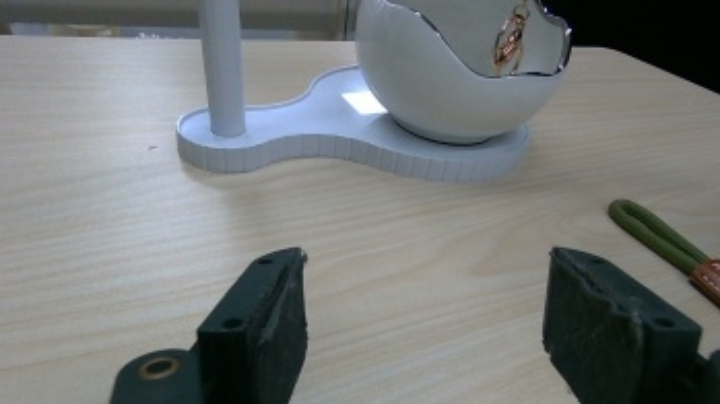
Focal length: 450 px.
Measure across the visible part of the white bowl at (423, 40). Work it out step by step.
Physical size ≈ 11.9 cm
Opposite edges: (362, 72), (562, 72)
Size in pixels = 562 − 362 = 200 px
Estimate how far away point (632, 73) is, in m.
0.574
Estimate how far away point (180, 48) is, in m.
0.389
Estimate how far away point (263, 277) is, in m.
0.086
